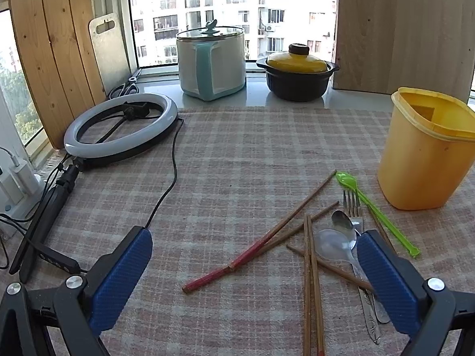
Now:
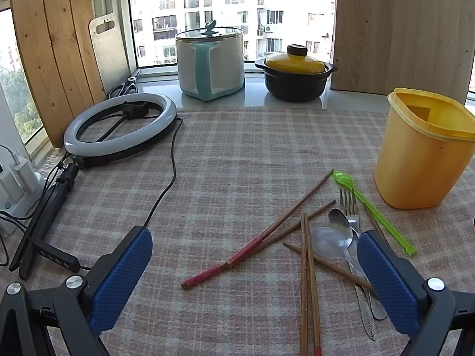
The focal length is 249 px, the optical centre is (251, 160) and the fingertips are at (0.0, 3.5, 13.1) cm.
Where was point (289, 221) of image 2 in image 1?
[292, 223]
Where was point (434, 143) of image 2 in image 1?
[438, 144]
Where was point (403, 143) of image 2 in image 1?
[408, 143]
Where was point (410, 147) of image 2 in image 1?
[414, 147]
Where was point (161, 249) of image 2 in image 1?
[161, 252]
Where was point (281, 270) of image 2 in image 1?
[284, 273]
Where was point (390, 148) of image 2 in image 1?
[394, 148]
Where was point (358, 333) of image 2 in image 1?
[362, 337]
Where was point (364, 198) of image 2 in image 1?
[367, 200]
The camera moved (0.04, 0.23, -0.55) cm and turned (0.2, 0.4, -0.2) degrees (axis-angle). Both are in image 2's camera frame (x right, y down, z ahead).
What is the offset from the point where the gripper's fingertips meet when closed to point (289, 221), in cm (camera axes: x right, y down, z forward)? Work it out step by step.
Match in image 1: (292, 223)
Lens distortion: small
Corrected for the turn = (292, 223) rotated by (-0.2, -0.4, 0.2) degrees = (290, 224)
Shift in y = 224 - 221 = 3 px, too small to triangulate
Depth: about 30.1 cm
Right of the camera: about 4.7 cm
Down from the camera: about 7.6 cm
From the fingertips = (right, down, depth) - fingertips = (4.7, 7.6, 30.1) - (0.0, 3.5, 13.1) = (4.7, 4.1, 17.0) cm
Between the fingers? no
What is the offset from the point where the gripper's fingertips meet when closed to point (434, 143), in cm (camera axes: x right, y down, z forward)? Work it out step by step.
Match in image 1: (438, 144)
Lens distortion: too large to triangulate
Depth: about 22.4 cm
Right of the camera: about 20.5 cm
Down from the camera: about -1.8 cm
From the fingertips = (right, down, depth) - fingertips = (20.5, -1.8, 22.4) - (0.0, 3.5, 13.1) = (20.5, -5.3, 9.3) cm
Between the fingers? no
